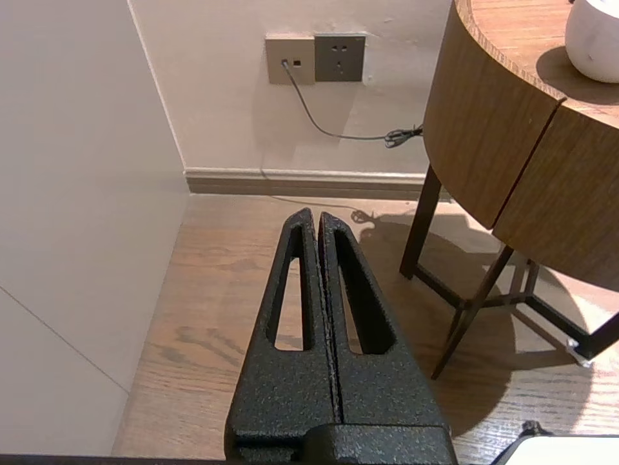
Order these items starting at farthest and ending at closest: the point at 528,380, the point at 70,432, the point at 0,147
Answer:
the point at 528,380
the point at 70,432
the point at 0,147

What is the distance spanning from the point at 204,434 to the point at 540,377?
22.90 inches

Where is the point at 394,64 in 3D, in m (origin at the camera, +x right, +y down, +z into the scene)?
(0.148, -0.290, 0.746)

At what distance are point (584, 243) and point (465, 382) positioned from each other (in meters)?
0.46

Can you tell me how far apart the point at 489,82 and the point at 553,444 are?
0.40 meters

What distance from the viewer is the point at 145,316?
795 mm

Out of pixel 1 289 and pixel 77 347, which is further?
pixel 77 347

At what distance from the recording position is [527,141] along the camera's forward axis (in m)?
0.34

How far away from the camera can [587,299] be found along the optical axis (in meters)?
0.84

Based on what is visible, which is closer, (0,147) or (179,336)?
(0,147)

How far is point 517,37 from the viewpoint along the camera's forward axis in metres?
0.37

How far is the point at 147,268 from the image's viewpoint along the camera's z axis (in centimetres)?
79.7

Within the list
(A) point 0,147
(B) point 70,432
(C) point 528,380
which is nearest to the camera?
(A) point 0,147

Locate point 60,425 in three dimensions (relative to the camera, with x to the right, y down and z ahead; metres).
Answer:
(-0.335, 0.260, 0.545)

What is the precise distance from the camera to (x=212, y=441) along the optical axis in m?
0.69

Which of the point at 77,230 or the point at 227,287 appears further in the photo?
the point at 227,287

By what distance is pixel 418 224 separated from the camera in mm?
756

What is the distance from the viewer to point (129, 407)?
0.72m

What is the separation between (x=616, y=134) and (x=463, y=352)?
57.0 cm

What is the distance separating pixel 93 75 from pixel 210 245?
435mm

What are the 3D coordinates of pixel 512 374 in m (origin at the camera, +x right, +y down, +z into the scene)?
(0.352, 0.248, 0.753)

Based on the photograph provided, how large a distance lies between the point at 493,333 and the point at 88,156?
2.467ft

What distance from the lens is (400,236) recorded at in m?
0.94
